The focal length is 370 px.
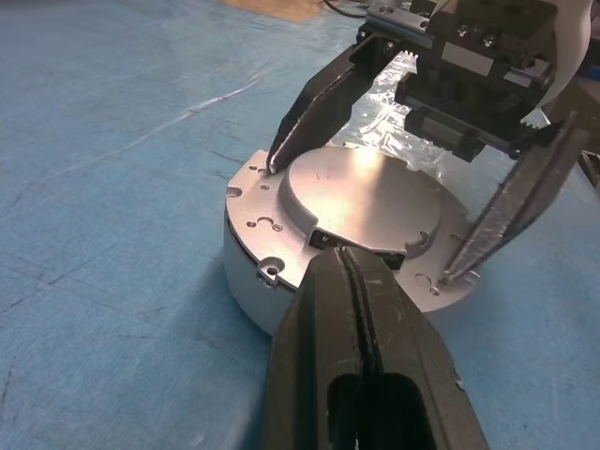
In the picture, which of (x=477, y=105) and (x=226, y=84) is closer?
(x=477, y=105)

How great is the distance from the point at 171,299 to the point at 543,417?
13.7 cm

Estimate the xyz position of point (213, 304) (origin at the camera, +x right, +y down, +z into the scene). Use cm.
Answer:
(-3.3, 2.8, 13.5)

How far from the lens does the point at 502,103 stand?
0.144m

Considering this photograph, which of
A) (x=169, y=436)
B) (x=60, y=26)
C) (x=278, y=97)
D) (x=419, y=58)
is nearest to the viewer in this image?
(x=169, y=436)

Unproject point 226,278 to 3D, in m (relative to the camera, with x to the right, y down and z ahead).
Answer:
(-0.030, 0.020, 0.145)

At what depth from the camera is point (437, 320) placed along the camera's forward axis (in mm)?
106

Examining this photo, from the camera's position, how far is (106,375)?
10.9 centimetres

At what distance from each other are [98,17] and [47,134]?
0.266m

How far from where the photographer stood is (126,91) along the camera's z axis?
258 millimetres

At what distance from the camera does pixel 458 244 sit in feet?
0.414

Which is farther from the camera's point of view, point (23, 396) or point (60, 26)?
point (60, 26)

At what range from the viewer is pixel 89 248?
0.145 metres

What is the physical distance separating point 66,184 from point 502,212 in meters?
0.185

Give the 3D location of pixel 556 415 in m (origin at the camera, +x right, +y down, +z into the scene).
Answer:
(0.088, 0.066, 0.127)

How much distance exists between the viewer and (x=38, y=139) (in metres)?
0.197

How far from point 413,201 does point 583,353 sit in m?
0.100

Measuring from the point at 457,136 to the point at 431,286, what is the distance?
79 millimetres

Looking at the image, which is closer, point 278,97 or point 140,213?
point 140,213

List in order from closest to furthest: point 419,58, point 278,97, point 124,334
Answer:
point 124,334 → point 419,58 → point 278,97

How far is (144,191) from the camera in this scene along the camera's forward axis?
0.177 m

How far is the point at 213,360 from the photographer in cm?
11.9
